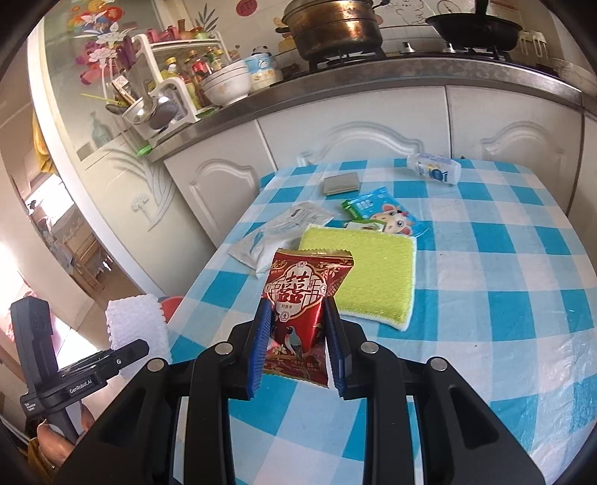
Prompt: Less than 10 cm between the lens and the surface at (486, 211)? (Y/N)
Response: N

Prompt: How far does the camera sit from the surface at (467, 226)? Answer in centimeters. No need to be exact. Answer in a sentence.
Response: The depth is 24 cm.

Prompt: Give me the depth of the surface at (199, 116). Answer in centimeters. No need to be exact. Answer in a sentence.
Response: It's 49 cm away.

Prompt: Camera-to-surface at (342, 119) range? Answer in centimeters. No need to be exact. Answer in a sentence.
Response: The surface at (342, 119) sits about 41 cm away.

